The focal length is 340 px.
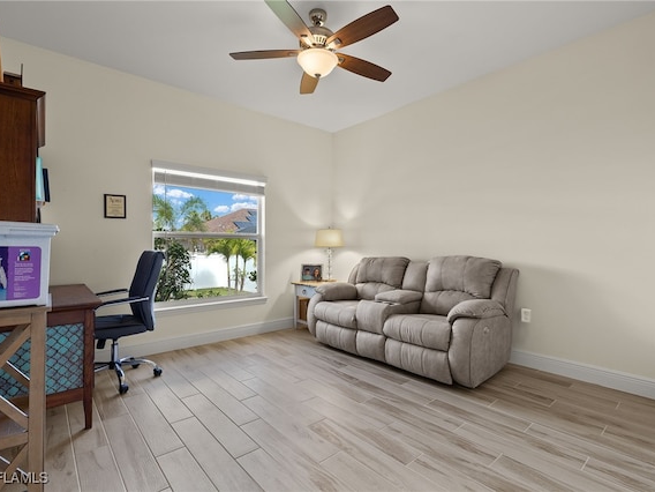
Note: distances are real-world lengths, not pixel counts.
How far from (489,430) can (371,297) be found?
6.27ft

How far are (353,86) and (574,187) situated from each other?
228cm

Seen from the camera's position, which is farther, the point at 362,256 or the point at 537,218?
the point at 362,256

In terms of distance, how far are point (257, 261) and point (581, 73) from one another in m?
3.77

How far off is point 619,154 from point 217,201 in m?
3.87

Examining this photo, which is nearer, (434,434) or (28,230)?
(28,230)

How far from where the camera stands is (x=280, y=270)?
4.53 meters

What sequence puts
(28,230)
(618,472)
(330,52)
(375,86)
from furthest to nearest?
(375,86), (330,52), (618,472), (28,230)

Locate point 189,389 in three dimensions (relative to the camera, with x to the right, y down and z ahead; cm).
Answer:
(-105, 110, 266)

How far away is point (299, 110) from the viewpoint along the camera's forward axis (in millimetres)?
4224

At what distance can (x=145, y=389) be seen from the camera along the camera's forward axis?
267 cm

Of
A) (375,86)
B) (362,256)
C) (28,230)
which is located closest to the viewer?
(28,230)

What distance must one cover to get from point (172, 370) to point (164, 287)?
988 millimetres

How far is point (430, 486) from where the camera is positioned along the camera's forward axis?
5.13ft

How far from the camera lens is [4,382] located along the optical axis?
191cm

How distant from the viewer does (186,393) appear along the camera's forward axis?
2597 mm

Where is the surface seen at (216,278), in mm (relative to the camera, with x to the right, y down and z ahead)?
(-1313, 390, 4098)

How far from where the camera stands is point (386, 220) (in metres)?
4.31

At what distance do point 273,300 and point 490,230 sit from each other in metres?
2.70

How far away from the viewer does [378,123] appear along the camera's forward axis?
14.5 feet

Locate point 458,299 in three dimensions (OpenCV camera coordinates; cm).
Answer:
(119, 49, 307)

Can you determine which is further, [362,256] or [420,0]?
[362,256]

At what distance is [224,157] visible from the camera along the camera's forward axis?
159 inches
